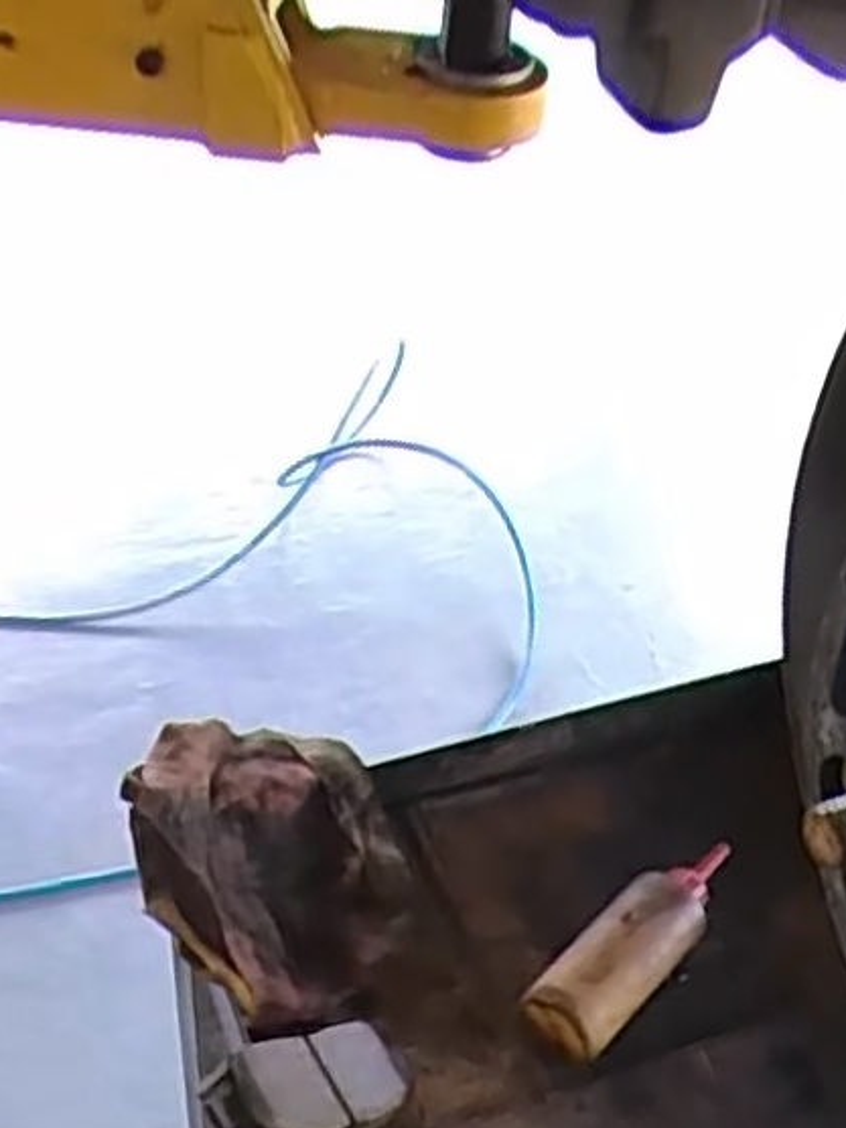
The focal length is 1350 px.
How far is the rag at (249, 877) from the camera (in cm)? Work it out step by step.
Edge pixels: (265, 728), (265, 1036)
Physical size ~ 16.0 cm
Apparent size = 1036 - 728 = 308 px
Depth = focal length * physical size / apparent size = 1350 * 16.0 / 308 = 70.1 cm
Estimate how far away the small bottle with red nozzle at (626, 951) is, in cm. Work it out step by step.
Edge pixels: (729, 846), (543, 1042)
Physical size ~ 13.6 cm
Apparent size = sqrt((729 - 543)**2 + (1042 - 846)**2) = 270 px
Depth = focal length * physical size / apparent size = 1350 * 13.6 / 270 = 68.0 cm
